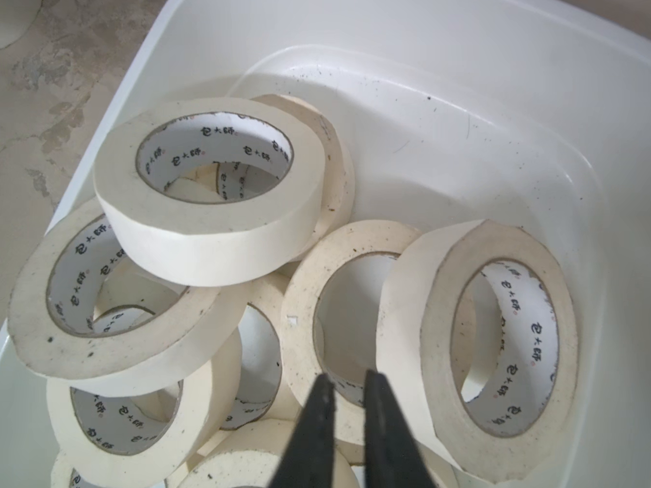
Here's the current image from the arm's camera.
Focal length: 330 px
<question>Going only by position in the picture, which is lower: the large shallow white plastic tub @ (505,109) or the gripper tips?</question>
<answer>the gripper tips</answer>
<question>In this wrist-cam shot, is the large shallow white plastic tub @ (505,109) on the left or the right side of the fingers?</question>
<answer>right</answer>
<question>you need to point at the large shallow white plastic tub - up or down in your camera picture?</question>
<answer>up</answer>
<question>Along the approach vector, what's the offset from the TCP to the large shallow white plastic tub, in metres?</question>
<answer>0.179</answer>
